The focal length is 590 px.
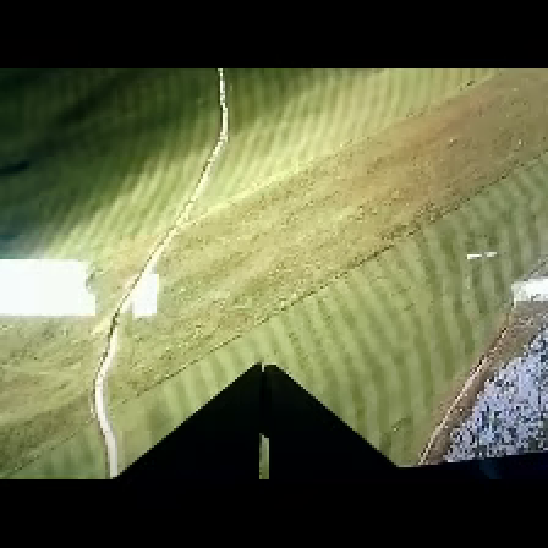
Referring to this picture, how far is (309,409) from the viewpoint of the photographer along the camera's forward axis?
135 millimetres
